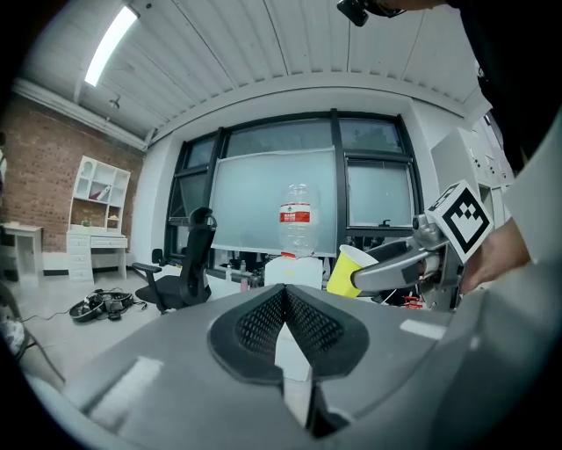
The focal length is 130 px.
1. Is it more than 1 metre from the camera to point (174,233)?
yes
